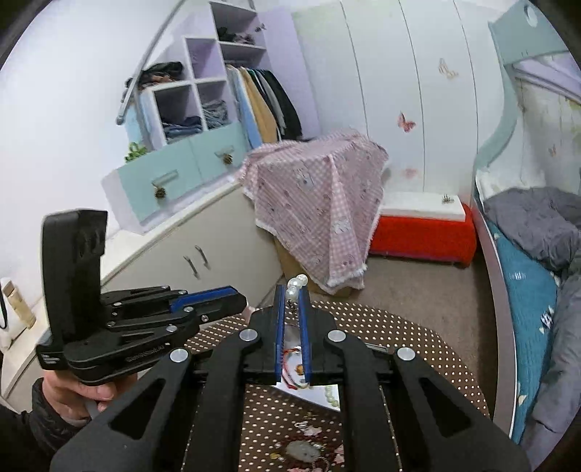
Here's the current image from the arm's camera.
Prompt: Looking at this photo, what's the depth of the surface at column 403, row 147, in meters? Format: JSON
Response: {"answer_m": 1.298}

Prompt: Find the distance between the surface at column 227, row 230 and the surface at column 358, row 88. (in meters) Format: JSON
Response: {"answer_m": 1.232}

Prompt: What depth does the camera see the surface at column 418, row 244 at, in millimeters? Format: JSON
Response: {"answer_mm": 1249}

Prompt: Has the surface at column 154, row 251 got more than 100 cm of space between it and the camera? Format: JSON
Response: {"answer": false}

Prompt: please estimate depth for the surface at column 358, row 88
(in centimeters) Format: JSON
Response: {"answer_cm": 120.9}

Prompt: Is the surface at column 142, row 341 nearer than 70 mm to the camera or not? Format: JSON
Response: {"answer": false}

